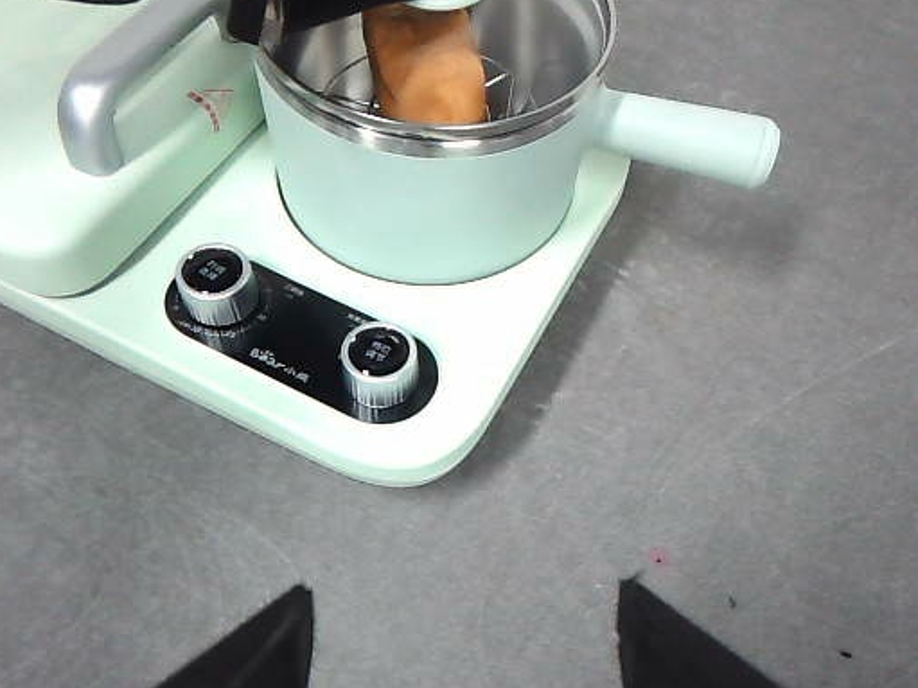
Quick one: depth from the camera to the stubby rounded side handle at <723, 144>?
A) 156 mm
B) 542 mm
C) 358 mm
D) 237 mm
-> C
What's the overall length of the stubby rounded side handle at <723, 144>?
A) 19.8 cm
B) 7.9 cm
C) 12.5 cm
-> B
